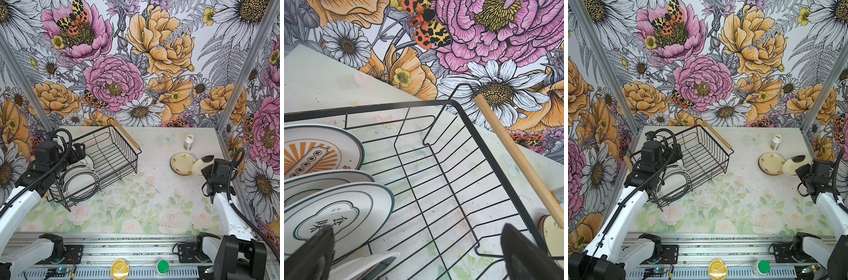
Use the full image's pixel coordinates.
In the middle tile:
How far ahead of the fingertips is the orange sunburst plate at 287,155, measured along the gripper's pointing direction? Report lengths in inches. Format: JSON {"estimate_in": 5.2}
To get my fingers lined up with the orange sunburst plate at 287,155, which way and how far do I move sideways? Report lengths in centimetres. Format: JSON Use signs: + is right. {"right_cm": -17.0}
